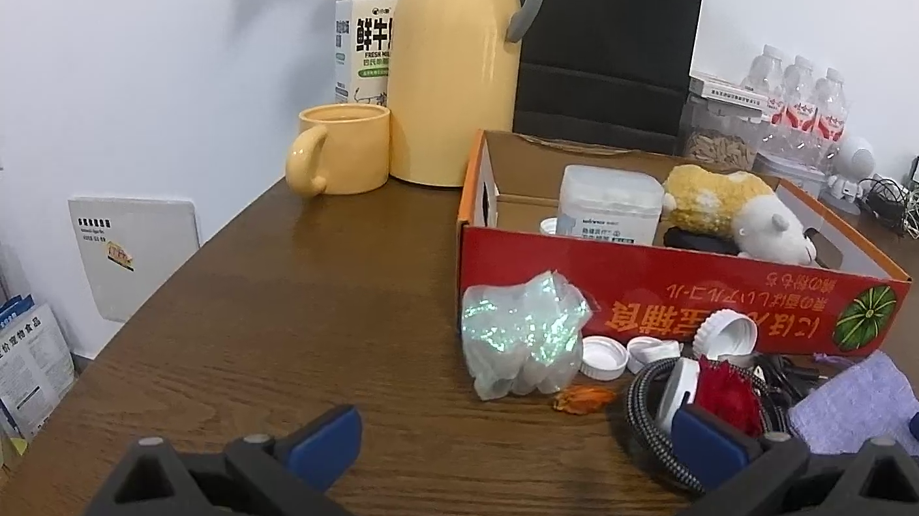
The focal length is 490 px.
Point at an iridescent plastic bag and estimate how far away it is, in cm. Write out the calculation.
Location: (522, 333)
Edges: (462, 351), (584, 325)
Span in the image = sqrt((584 - 462)^2 + (351 - 325)^2) = 125 px
Actual span: about 5.8 cm
Distance from the camera = focal length * actual span / span in the image = 490 * 5.8 / 125 = 22.7 cm
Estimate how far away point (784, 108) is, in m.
0.638
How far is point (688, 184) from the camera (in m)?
0.373
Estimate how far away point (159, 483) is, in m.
0.073
